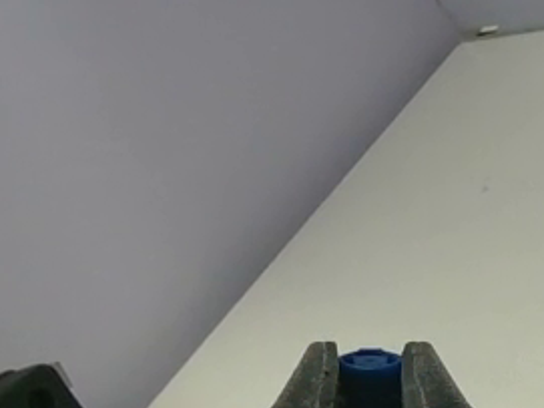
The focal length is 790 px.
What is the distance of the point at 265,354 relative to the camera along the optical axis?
0.688m

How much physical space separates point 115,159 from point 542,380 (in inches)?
18.83

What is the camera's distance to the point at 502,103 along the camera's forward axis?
0.724 metres

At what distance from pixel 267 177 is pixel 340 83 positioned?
0.133 metres

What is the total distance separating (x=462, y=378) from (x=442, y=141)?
12.55 inches

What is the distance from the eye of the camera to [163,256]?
0.806 m

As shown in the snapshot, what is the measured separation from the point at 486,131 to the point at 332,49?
22.9 cm

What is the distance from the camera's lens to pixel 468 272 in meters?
0.569

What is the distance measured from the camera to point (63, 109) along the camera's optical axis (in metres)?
0.757

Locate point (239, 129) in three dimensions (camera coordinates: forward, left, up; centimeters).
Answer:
(83.0, 3.0, 7.5)

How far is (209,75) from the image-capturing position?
0.812 metres

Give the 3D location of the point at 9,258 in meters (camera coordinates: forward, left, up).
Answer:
(0.746, 0.235, -0.051)

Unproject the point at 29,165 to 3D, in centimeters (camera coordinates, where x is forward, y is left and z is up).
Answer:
(74.8, 21.5, 3.2)

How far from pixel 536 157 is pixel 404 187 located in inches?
5.86

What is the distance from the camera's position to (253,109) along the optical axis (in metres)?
0.835

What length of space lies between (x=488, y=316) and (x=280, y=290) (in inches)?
11.02

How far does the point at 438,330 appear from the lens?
54.0 centimetres

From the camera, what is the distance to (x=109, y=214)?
0.781 metres
